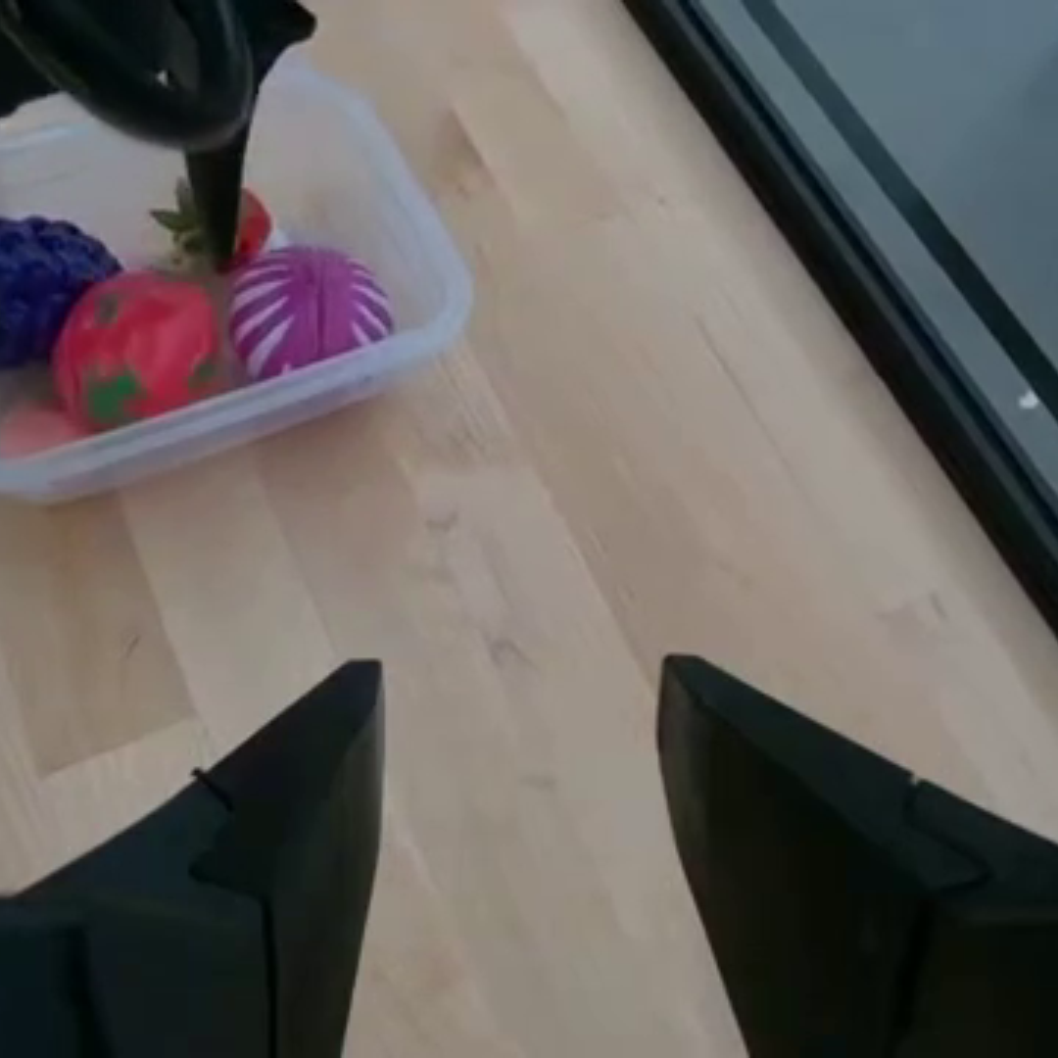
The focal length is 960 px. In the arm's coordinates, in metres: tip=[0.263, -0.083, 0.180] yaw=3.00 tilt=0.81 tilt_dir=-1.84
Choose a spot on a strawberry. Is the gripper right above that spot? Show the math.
Strawberry: pixel (139, 348)
Spot straight below the gripper: (371, 874)
Offset right in the picture ≈ -0.078 m
Offset up in the picture ≈ 0.142 m
Picture right, in the arm's axes = (cos(yaw), sin(yaw)) = (cos(3.00), sin(3.00)) = (-0.990, 0.141)
Picture up, in the arm's axes = (-sin(yaw), cos(yaw)) = (-0.141, -0.990)
Move = offset right × picture right + offset up × picture up = -0.078 × (-0.990, 0.141) + 0.142 × (-0.141, -0.990) = (0.057, -0.152) m
Target = tip + move = (0.263, -0.083) + (0.057, -0.152) = (0.320, -0.235) m
Length of the move = √(0.057² + (-0.152)²) = 0.162 m
Lined up (within 0.02 m)? 0.162 ≥ 0.02, so no
